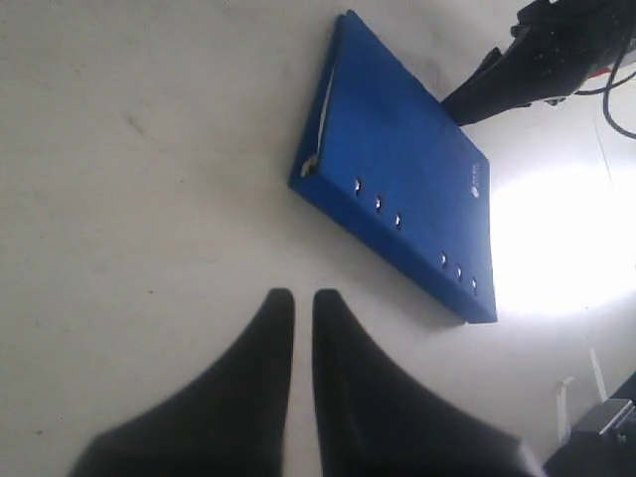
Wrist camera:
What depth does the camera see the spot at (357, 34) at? Approximately 31.3cm.
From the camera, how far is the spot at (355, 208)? Approximately 25.8cm.
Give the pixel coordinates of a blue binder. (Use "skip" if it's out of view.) (397, 169)
